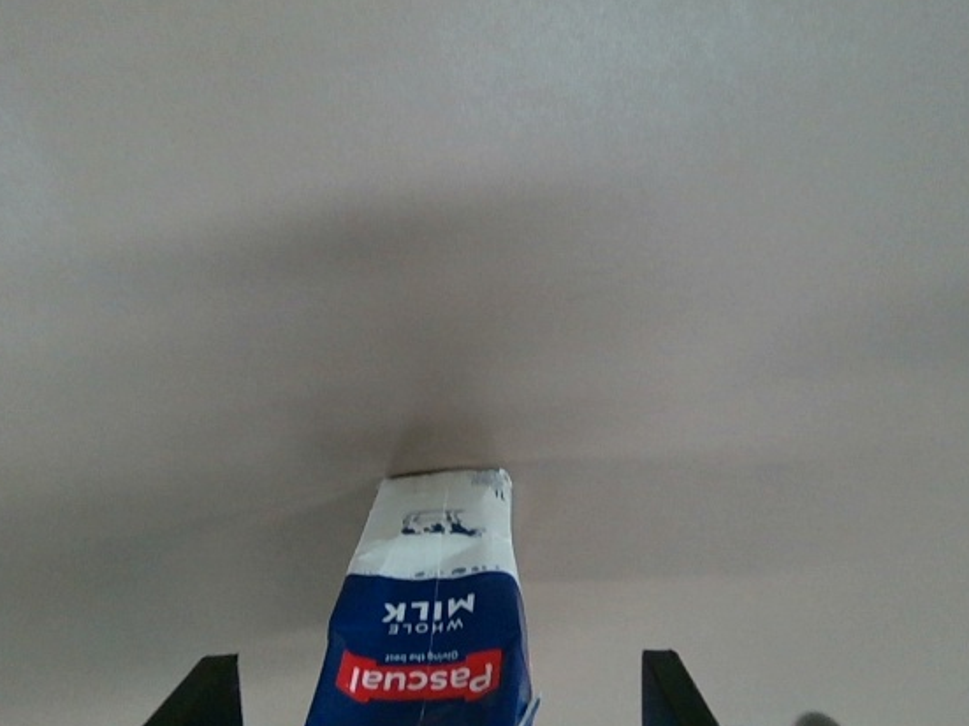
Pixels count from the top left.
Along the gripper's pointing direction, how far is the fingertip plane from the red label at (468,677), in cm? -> 5.8 centimeters
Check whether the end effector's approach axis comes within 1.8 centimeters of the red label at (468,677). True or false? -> false
